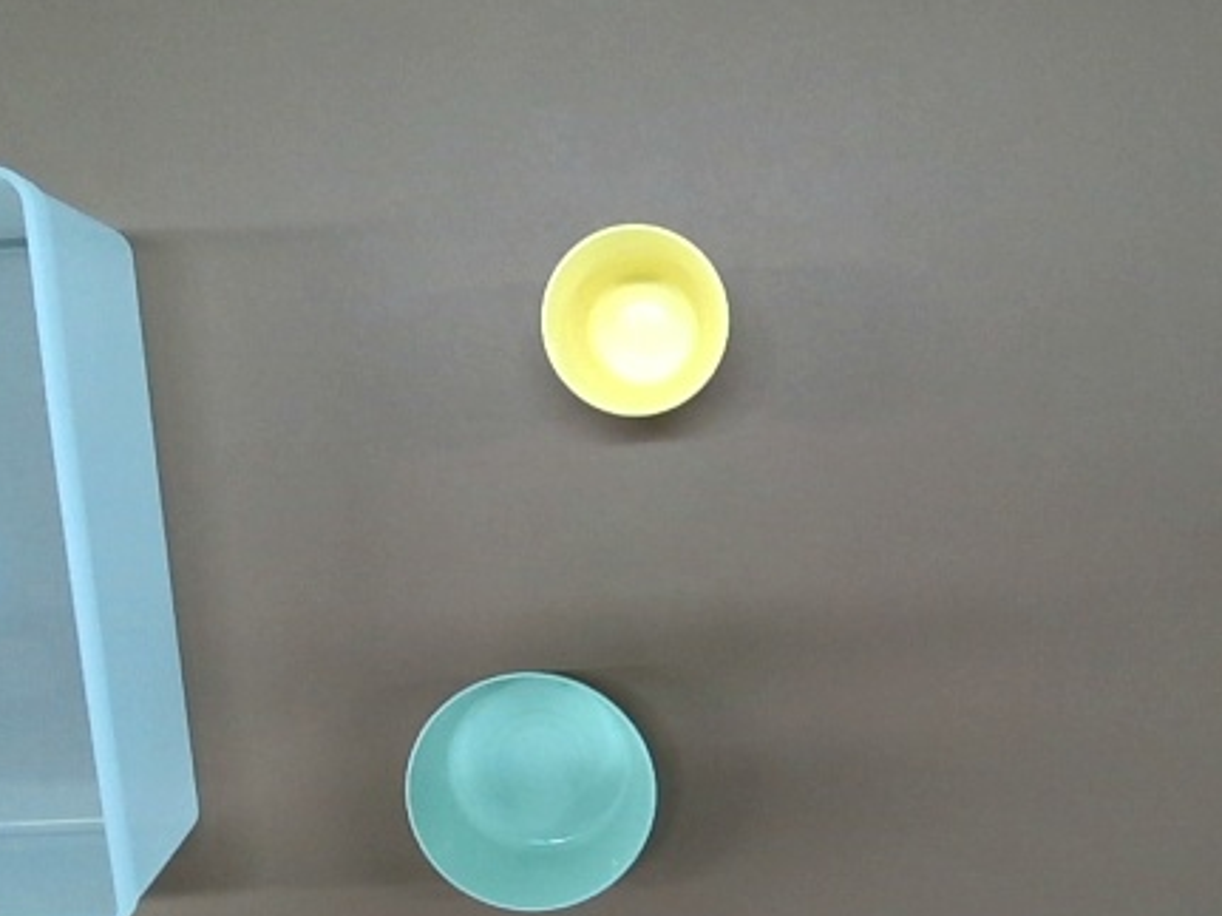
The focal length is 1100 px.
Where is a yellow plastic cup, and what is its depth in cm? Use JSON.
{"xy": [630, 307], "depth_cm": 52.6}
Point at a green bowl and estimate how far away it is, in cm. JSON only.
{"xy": [531, 769], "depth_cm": 57.4}
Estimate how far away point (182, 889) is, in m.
0.59
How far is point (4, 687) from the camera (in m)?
0.56
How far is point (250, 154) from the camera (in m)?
0.52
